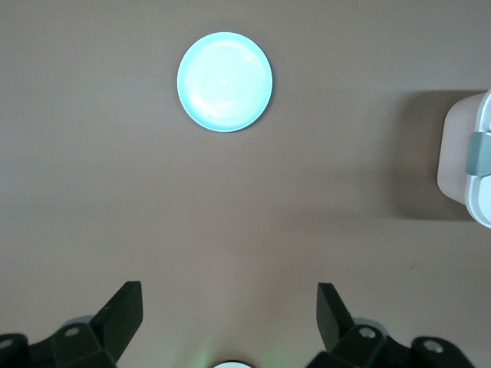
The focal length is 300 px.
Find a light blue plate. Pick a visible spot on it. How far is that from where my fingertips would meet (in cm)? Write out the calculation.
Where the fingertips would meet: pixel (229, 299), depth ≈ 16.4 cm
Light blue plate: pixel (224, 74), depth ≈ 58.0 cm
Ahead = object depth - fingertip depth = 58.0 - 16.4 = 41.6 cm
Right of the fingertips ≈ -3.6 cm
Down from the fingertips ≈ -28.2 cm
Distance = √(ahead² + right² + down²) = √(41.6² + (-3.6)² + (-28.2)²) = 50.4 cm
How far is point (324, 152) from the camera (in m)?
0.602
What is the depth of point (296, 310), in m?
0.670
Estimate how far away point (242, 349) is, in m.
0.696
